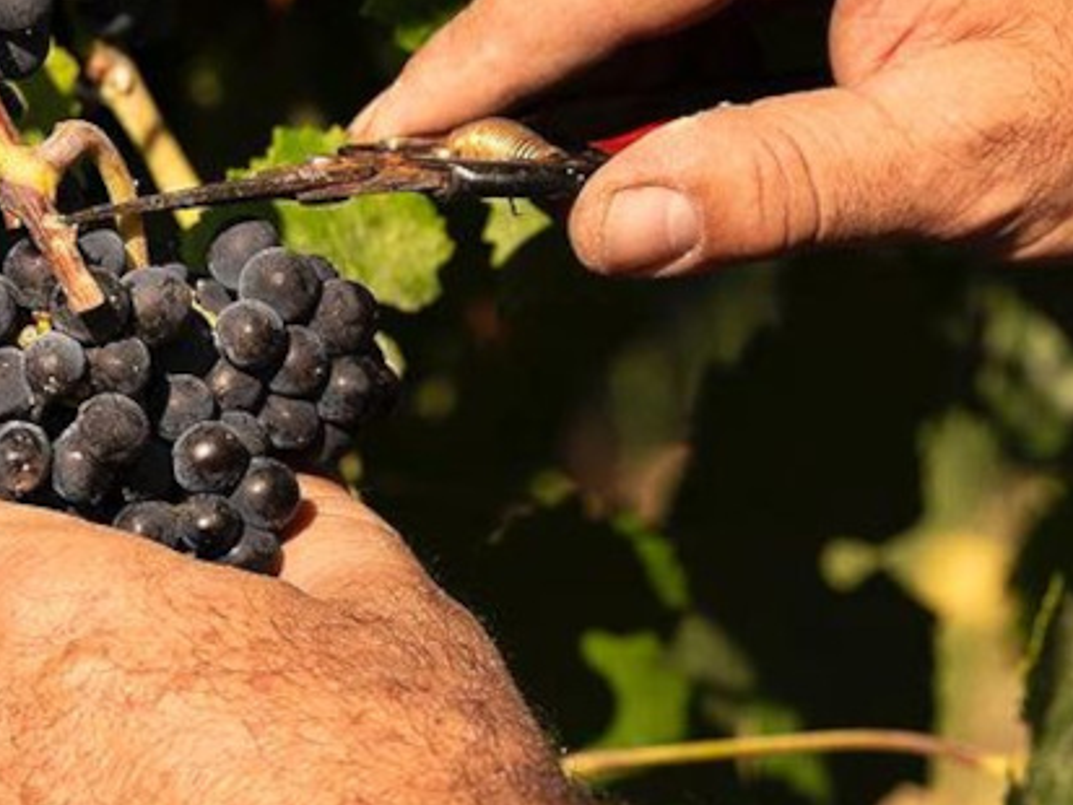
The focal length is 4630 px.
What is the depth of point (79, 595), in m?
0.662
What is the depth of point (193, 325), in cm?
68.8
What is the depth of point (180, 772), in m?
0.655
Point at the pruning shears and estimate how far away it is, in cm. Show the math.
Position in the image: (398, 172)
Endpoints: (74, 216), (640, 128)
Size in pixels = √((640 − 74)² + (216 − 128)²) = 573 px
Real size ≈ 9.0 cm
Distance = focal length × real size ÷ size in pixels = 4630 × 9.0 ÷ 573 = 72.7 cm
